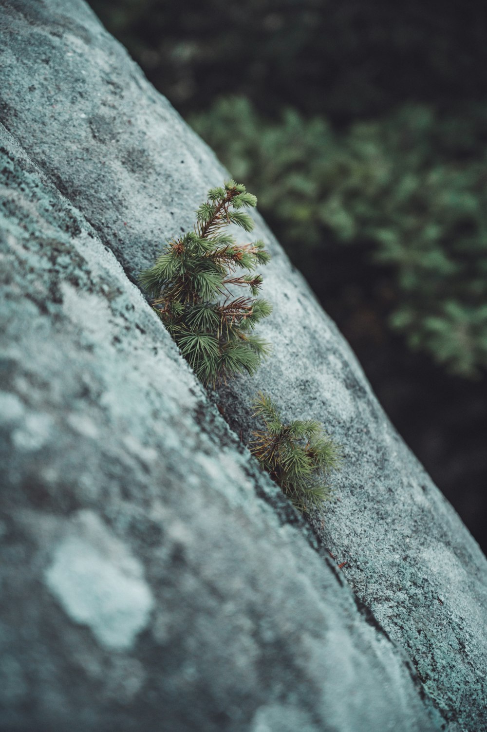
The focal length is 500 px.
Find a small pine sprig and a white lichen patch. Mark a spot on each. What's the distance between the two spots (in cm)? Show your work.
Small pine sprig: pixel (210, 288), depth ≈ 37.3 cm
White lichen patch: pixel (100, 582), depth ≈ 25.2 cm
Difference across the image ≈ 17.5 cm
Depth difference = 37.3 − 25.2 = 12.1 cm
Straight-line distance = √(difference across the image² + depth difference²) = √(17.5² + 12.1²) = 21.3 cm
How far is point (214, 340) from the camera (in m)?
0.384
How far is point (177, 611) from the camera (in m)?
0.261
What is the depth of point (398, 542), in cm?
43.1
